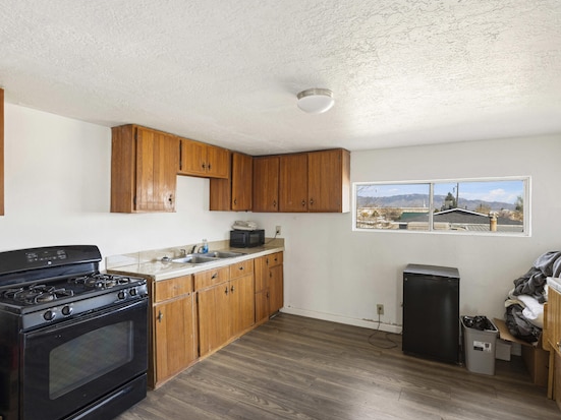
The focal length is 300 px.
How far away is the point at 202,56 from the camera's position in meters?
1.47

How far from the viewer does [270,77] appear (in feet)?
5.55

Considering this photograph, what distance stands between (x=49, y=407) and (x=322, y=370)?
1.99 metres

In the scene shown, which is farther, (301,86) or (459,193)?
(459,193)

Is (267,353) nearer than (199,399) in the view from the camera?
No

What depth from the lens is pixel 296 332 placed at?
3.60 m

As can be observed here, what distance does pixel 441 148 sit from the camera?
3275mm

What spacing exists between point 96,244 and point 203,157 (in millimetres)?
1389

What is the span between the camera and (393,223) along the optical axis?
3.64 m

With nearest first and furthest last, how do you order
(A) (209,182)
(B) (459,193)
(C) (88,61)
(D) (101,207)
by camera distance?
(C) (88,61)
(D) (101,207)
(B) (459,193)
(A) (209,182)

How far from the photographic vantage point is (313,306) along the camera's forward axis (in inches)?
160

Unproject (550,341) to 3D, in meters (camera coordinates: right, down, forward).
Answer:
(1.96, 0.95, 2.08)

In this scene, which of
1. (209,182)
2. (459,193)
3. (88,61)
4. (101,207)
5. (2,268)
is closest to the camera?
(88,61)

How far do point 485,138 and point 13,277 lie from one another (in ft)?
13.9

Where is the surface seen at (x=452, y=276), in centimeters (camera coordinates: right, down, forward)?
(167, 64, 282)

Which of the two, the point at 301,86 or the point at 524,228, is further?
the point at 524,228

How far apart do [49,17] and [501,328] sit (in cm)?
386

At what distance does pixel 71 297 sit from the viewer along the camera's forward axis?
75.8 inches

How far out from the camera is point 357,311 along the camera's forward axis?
3.74 m

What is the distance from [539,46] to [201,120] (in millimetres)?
2230

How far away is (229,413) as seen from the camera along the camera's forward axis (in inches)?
86.1

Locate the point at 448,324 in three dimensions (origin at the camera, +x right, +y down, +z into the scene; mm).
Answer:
(1621, 1109, 2804)

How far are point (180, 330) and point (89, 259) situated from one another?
38.3 inches
